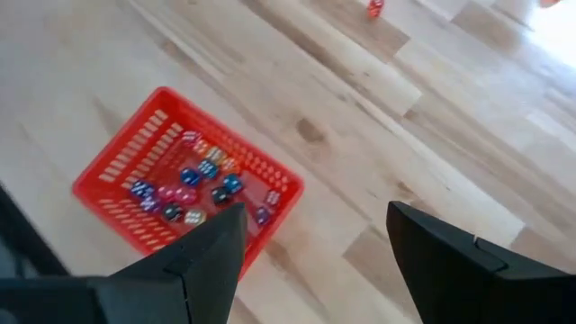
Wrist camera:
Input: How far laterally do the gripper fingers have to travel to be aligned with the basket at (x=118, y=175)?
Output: 16.6 cm to the left
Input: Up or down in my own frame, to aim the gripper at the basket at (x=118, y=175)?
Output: down
